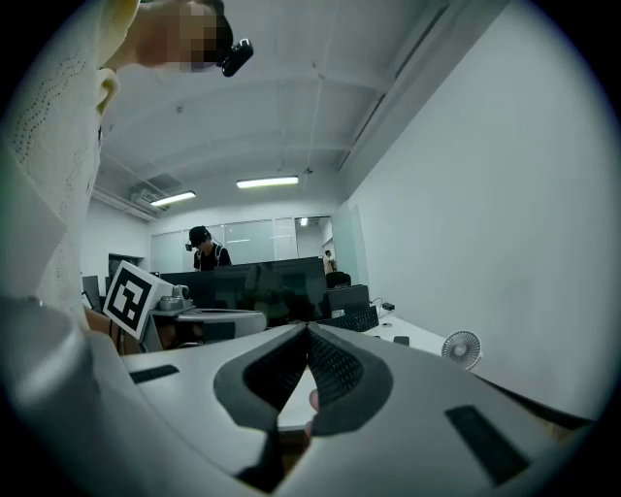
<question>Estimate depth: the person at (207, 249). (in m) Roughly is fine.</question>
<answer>1.3 m.</answer>
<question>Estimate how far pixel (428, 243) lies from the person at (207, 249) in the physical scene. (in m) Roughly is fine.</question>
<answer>2.2 m.</answer>
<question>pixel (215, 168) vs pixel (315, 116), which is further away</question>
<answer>Pixel (215, 168).</answer>
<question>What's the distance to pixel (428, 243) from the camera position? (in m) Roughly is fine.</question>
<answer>1.2 m.</answer>
